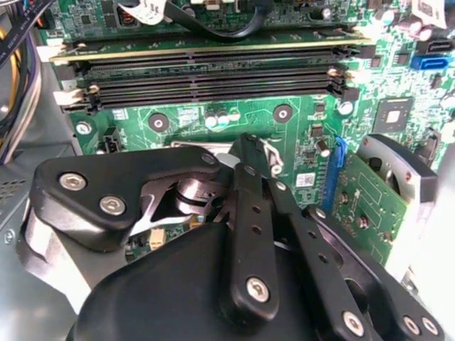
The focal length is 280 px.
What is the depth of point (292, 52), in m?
0.15
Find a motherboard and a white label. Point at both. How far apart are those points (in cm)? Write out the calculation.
Motherboard: at (334, 72), depth ≈ 15.2 cm
White label: at (306, 179), depth ≈ 20.1 cm
Offset across the image ≈ 6.0 cm
Depth offset = 20.1 - 15.2 = 4.9 cm
Total distance = √(offset across the image² + depth offset²) = √(6.0² + 4.9²) = 7.7 cm
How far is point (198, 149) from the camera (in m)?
0.12
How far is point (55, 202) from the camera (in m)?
0.07
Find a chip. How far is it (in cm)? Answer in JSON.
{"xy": [394, 110], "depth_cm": 17.6}
